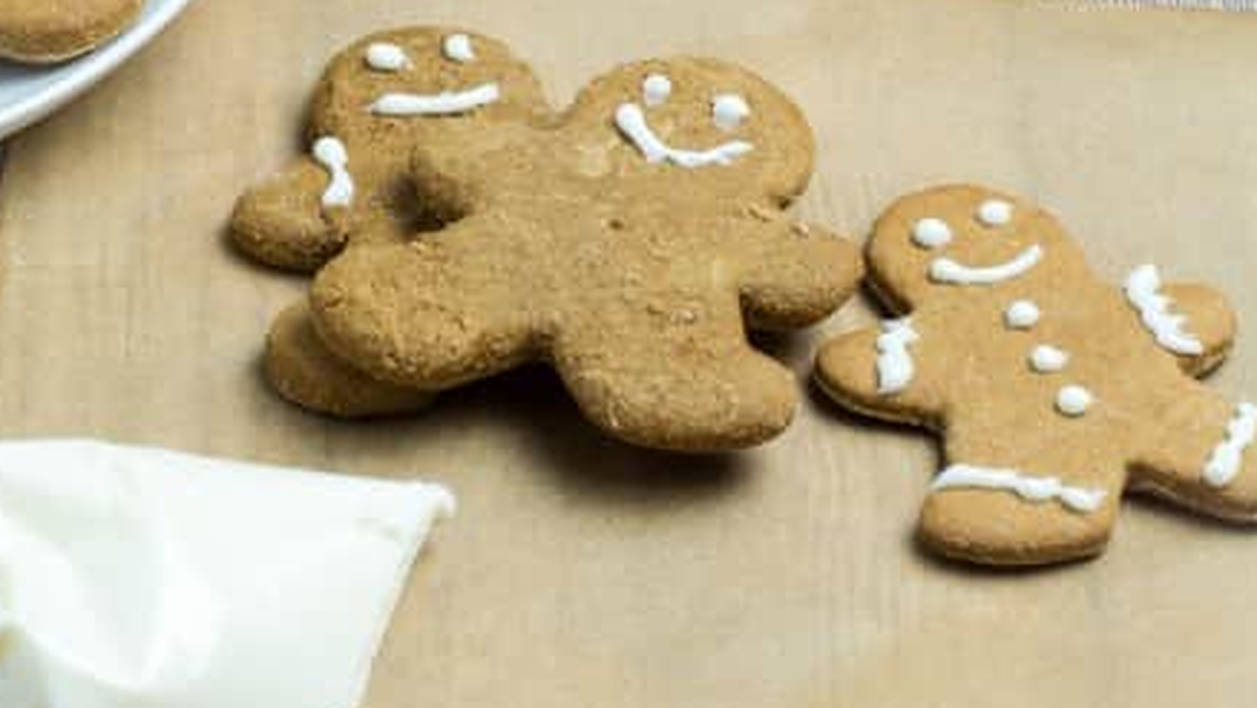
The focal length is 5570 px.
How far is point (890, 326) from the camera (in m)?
0.794
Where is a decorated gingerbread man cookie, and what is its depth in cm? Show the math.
Pixel: (605, 257)
Opposite edges: (312, 297), (849, 246)
Size in the image = sqrt((849 - 312)**2 + (297 - 246)**2) = 539 px
Real size ~ 7.7 cm
Distance from the camera = focal length * real size / size in the image = 5570 * 7.7 / 539 = 79.6 cm
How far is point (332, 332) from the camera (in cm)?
77.8
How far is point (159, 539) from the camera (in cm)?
74.1
